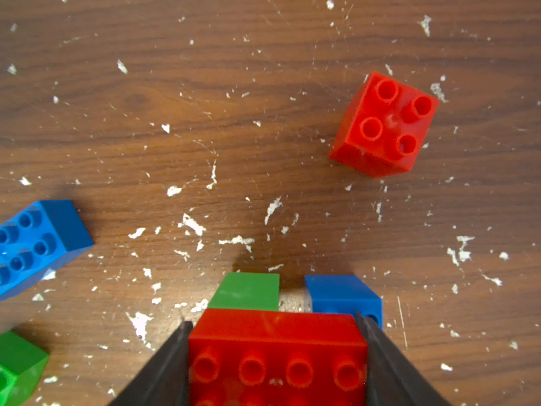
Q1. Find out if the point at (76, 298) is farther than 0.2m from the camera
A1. No.

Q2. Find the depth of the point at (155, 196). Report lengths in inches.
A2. 5.6

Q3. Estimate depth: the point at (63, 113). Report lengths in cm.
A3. 14.3

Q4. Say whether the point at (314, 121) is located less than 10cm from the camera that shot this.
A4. No.

